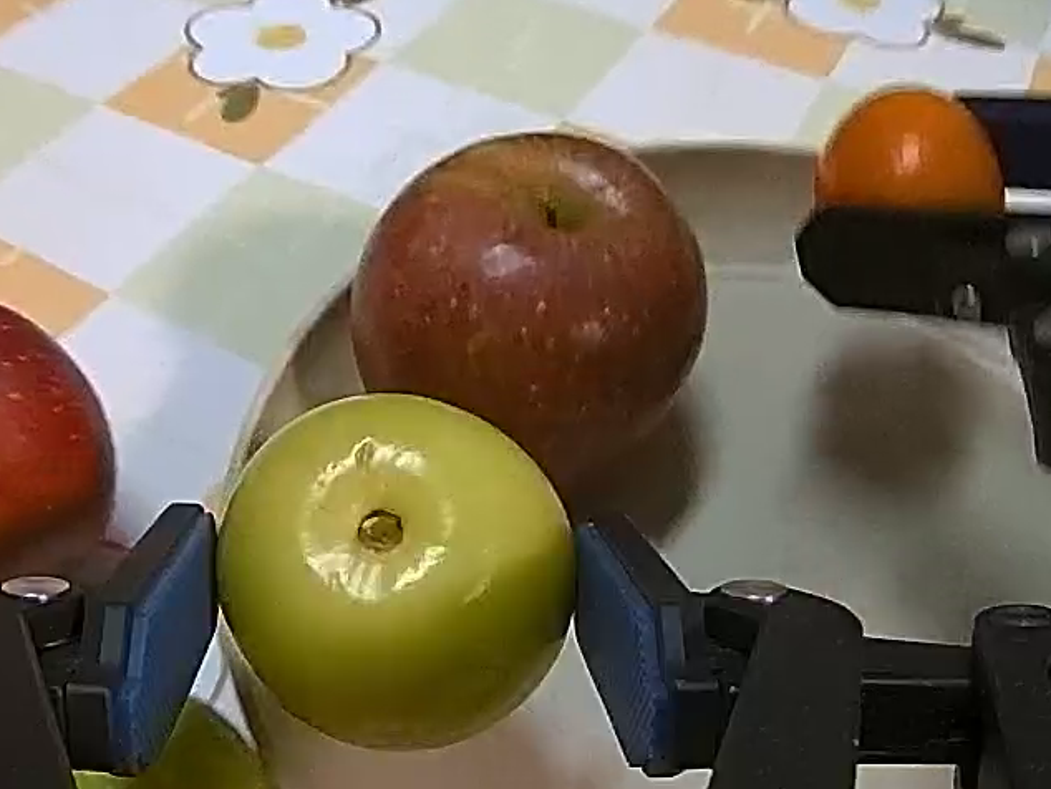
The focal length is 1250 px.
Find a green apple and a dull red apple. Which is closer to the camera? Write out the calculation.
Green apple: at (393, 569), depth: about 13.8 cm
Dull red apple: at (529, 294), depth: about 19.9 cm
Comparison: 13.8 < 19.9
Answer: green apple
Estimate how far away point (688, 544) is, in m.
0.219
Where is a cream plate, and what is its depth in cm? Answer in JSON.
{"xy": [763, 446], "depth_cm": 23.5}
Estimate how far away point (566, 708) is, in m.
0.197
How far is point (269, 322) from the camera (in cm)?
27.3
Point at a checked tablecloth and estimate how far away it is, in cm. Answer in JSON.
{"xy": [83, 116], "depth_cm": 33.2}
